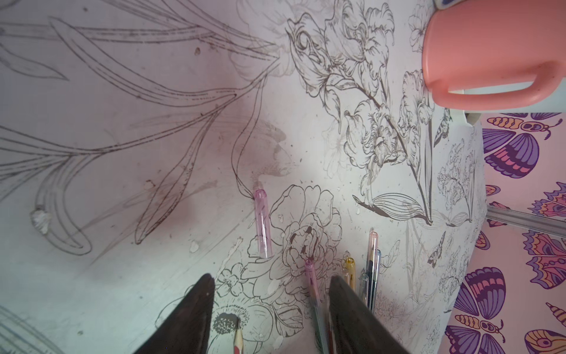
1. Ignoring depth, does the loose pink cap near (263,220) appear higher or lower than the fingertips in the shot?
higher
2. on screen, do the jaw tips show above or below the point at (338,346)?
above
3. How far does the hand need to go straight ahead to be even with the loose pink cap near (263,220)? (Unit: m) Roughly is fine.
0.06
